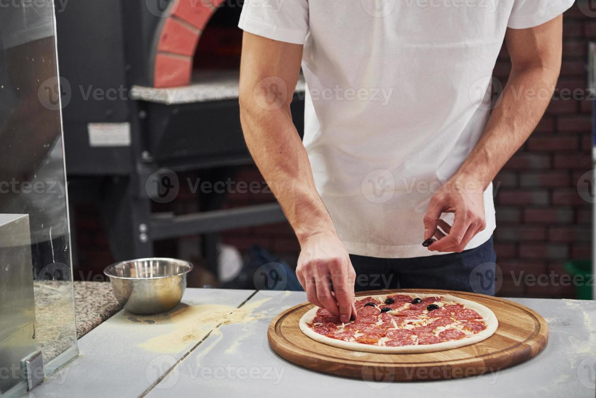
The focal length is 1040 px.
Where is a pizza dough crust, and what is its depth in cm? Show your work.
Location: (407, 349)
Opposite edges: (307, 334), (498, 324)
Apparent size = √((498 - 307)² + (334 - 324)²) = 191 px
Real size ≈ 30.7 cm
Distance = focal length × real size / apparent size = 1040 × 30.7 / 191 = 167.2 cm
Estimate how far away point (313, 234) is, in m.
1.75
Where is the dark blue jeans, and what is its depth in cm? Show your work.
Location: (429, 271)
Opposite edges: (356, 273), (494, 268)
Apparent size = √((494 - 356)² + (273 - 268)²) = 138 px
Real size ≈ 26.5 cm
Distance = focal length × real size / apparent size = 1040 × 26.5 / 138 = 199.7 cm
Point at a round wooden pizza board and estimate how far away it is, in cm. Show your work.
Location: (427, 365)
Opposite edges: (276, 351), (546, 341)
Apparent size = √((546 - 276)² + (351 - 341)²) = 270 px
Real size ≈ 42.0 cm
Distance = focal length × real size / apparent size = 1040 × 42.0 / 270 = 161.8 cm
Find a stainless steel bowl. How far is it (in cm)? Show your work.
Location: (149, 283)
Opposite edges: (112, 286), (185, 281)
Apparent size = √((185 - 112)² + (286 - 281)²) = 73 px
Real size ≈ 13.2 cm
Distance = focal length × real size / apparent size = 1040 × 13.2 / 73 = 188.1 cm
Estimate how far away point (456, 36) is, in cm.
186.9
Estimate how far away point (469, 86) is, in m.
1.92
